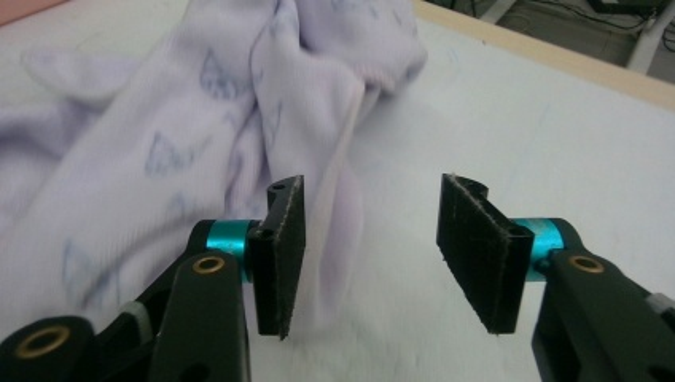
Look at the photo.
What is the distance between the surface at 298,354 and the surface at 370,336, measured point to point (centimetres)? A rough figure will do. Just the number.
3
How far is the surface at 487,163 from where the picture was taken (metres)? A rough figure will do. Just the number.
0.22
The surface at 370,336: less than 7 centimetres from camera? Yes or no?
no
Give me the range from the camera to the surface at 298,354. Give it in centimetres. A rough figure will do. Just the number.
15
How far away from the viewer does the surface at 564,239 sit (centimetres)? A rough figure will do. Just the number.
8
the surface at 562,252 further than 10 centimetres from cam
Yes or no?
no
